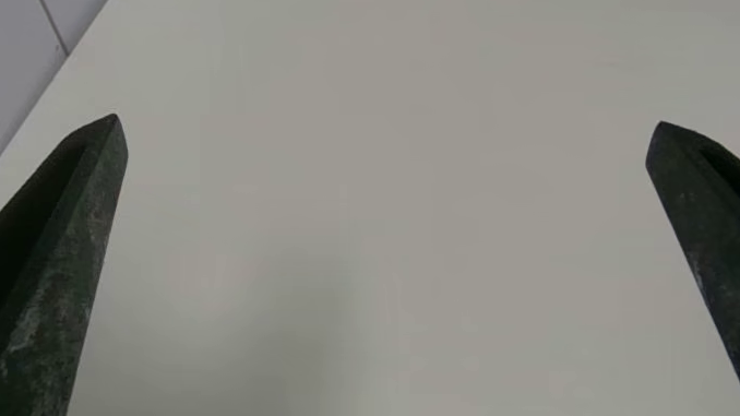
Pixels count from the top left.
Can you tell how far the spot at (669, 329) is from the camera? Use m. I'd estimate 0.28 meters.
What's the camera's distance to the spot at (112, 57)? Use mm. Somewhere near 352 millimeters.
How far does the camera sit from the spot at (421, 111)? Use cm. Estimated at 34 centimeters.
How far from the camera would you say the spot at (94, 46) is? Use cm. Somewhere near 36 centimeters.
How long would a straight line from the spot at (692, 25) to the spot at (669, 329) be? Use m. Around 0.18 meters, point to point.
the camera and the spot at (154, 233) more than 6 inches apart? Yep
